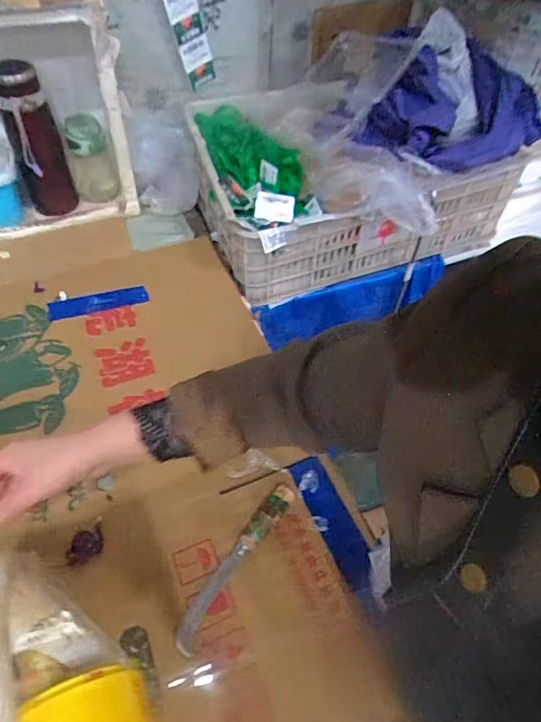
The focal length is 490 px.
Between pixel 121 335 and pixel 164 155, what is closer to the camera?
pixel 121 335

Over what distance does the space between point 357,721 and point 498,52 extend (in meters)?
1.09

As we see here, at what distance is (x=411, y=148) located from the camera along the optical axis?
79.4cm

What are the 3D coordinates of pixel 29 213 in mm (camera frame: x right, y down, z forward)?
(-483, -295, 988)

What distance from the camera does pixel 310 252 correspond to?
0.89m

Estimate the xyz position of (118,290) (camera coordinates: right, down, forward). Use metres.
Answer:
(-0.272, -0.125, 0.880)

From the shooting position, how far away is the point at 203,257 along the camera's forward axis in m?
0.96

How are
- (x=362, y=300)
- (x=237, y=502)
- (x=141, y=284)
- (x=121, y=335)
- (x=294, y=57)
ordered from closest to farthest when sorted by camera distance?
(x=237, y=502), (x=121, y=335), (x=141, y=284), (x=362, y=300), (x=294, y=57)

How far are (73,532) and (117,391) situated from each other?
225mm

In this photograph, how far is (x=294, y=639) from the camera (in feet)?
1.69

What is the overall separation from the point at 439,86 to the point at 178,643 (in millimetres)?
954

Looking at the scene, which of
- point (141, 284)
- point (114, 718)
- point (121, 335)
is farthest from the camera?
point (141, 284)

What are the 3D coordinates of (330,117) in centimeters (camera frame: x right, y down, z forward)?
(10.5, -42.7, 85.2)

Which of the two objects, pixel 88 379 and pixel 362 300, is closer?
pixel 88 379

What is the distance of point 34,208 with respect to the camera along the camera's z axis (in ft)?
3.24

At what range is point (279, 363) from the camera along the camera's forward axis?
0.46 meters

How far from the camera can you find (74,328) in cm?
80.6

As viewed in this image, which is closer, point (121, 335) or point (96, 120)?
point (121, 335)

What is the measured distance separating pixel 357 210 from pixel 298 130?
0.21m

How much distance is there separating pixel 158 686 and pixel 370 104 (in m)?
0.85

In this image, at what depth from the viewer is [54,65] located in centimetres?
81.5

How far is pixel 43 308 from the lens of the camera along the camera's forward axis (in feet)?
2.80

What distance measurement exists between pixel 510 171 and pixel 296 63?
62.0 cm
